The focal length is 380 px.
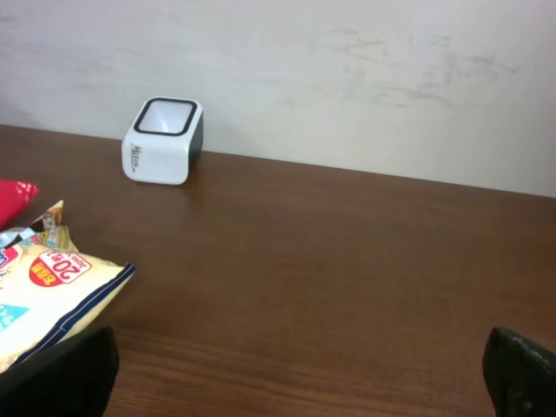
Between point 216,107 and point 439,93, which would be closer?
point 439,93

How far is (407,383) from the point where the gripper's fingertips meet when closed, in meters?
0.227

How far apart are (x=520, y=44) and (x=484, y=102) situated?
8.7cm

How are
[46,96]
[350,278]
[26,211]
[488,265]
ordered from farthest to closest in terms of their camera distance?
1. [46,96]
2. [26,211]
3. [488,265]
4. [350,278]

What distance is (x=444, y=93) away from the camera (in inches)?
21.60

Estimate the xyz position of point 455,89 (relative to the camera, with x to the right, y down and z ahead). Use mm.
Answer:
(266, -177, 543)

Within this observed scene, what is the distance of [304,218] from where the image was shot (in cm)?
48.0

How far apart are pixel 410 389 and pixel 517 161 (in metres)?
0.469

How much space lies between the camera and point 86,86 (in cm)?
63.4

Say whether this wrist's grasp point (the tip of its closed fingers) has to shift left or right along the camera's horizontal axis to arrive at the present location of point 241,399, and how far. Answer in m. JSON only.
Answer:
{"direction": "left", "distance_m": 0.030}

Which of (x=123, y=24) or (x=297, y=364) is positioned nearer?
(x=297, y=364)

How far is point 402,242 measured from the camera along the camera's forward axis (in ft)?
1.466

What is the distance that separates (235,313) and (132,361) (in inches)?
3.47

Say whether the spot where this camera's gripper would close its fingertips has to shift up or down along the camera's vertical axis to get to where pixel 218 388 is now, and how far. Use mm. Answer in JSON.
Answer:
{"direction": "down", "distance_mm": 93}

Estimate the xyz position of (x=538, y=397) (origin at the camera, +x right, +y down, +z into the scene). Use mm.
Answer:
(52, 38, 71)

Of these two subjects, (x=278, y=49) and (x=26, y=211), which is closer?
(x=26, y=211)

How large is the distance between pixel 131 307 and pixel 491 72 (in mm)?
554

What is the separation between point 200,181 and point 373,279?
0.963 feet

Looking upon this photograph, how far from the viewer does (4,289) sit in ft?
0.905

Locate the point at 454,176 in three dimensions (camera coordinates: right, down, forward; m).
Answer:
(0.295, -0.053, 0.609)

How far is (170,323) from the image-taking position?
31.7 centimetres

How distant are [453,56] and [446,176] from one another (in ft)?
0.625

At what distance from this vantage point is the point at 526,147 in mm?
567

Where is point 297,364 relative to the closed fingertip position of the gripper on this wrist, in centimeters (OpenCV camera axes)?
(1.0, 8.5, 19.4)

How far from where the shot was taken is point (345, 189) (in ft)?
1.854

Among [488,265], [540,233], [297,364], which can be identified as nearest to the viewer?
[297,364]

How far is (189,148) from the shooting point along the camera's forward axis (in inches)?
20.32
